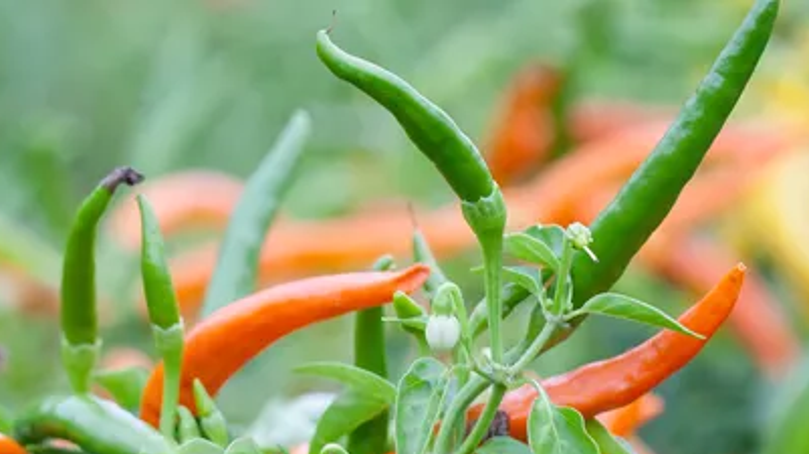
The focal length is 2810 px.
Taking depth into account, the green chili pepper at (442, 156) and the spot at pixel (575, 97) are 339 mm apart.
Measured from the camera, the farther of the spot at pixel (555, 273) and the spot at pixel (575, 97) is the spot at pixel (575, 97).
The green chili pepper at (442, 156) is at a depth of 404 mm.
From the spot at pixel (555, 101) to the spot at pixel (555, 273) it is 331 mm.
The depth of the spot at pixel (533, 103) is 729 mm.
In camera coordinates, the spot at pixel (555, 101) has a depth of 727 mm.
